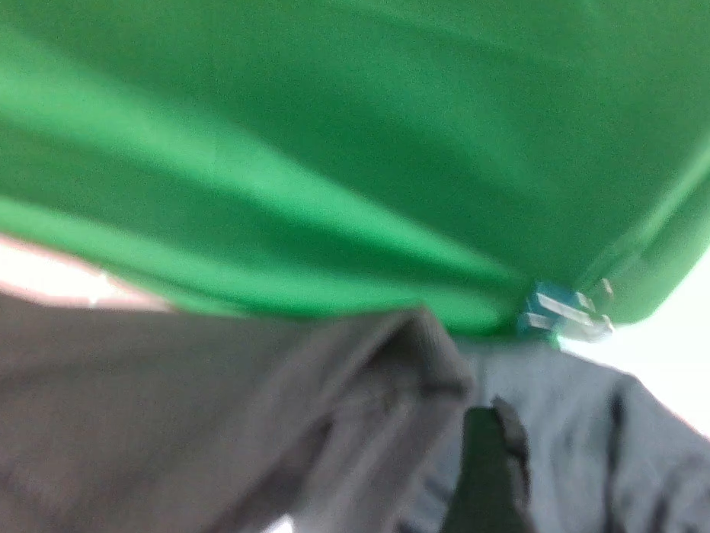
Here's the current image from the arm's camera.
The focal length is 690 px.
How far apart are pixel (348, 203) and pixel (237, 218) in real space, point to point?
4.7 cm.
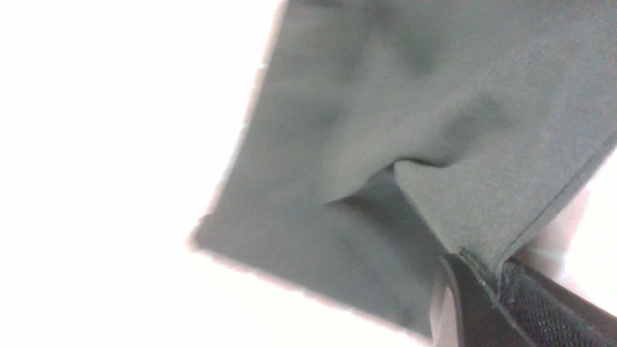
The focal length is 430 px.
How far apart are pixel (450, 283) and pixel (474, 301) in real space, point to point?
1.0 cm.
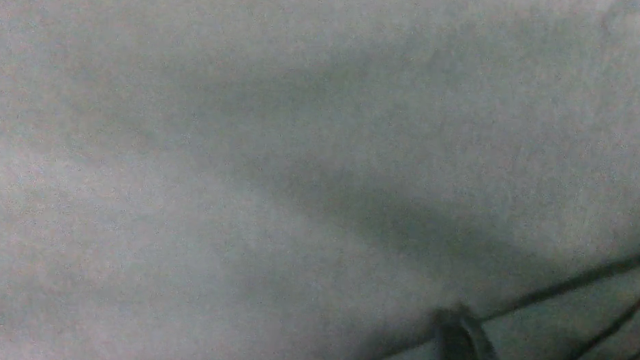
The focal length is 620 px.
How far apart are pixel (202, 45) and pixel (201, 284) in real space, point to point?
5.9 cm.
